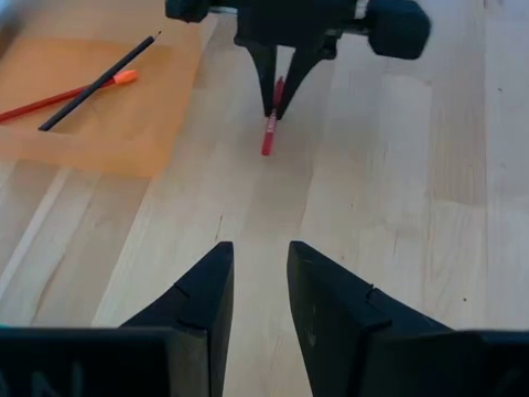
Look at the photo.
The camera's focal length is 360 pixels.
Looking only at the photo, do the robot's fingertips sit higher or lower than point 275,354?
higher
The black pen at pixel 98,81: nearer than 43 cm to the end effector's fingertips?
yes
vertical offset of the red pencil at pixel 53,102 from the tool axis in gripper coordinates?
up: 2.7 cm
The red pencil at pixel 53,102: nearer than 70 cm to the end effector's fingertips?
yes
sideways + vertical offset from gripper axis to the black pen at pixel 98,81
left: 14.8 cm, up: 4.8 cm
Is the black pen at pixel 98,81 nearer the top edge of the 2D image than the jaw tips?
yes
